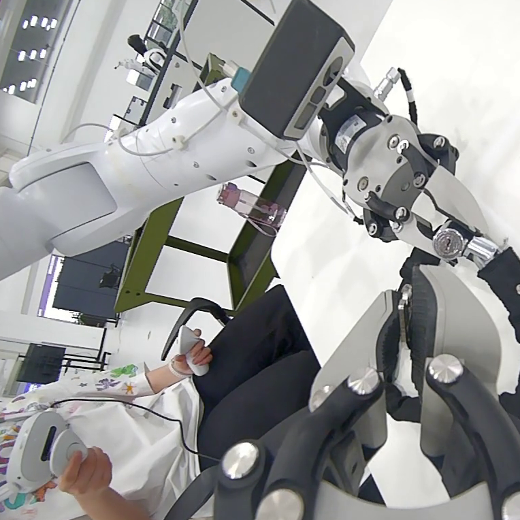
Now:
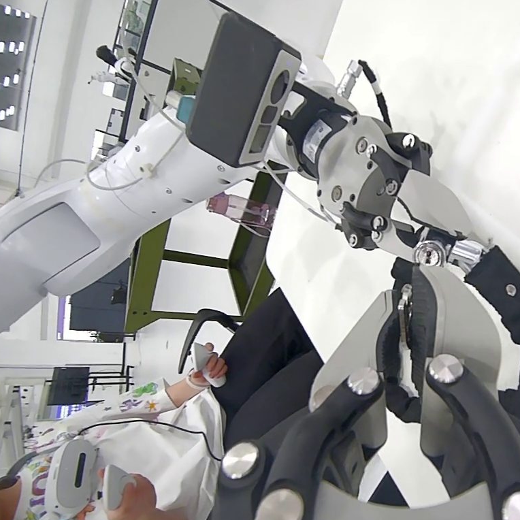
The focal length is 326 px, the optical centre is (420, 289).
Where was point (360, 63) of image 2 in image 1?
[399, 71]
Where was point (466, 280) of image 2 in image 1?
[479, 275]
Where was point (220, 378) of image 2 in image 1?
[203, 366]
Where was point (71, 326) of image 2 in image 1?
[55, 304]
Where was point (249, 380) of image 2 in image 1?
[233, 373]
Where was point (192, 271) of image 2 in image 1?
[192, 260]
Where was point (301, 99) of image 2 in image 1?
[342, 93]
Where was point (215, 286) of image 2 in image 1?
[212, 278]
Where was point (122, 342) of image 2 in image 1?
[103, 327]
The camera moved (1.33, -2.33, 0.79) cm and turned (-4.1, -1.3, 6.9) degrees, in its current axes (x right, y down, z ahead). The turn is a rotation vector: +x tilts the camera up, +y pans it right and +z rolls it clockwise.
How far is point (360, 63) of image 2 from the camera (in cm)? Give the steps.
In image 1: (399, 71)
Lens distortion: too large to triangulate
Depth ≈ 25.7 cm
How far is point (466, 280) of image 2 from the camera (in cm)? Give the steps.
In image 1: (479, 275)
Lens distortion: small
Corrected for the turn = (479, 275) rotated by (4.1, 1.3, -6.9) degrees = (484, 244)
Shift in y = 244 − 280 = -36 px
Pixels from centre = 244 − 289 = -45 px
Depth = (focal length × move down − pixels from centre × move ahead) ÷ shift = (326 × (-2.33) − (-45) × 0.79) ÷ (-36) = (-759.58 − (-35.55)) ÷ (-36) = -724.03 ÷ (-36) = 20.1 cm
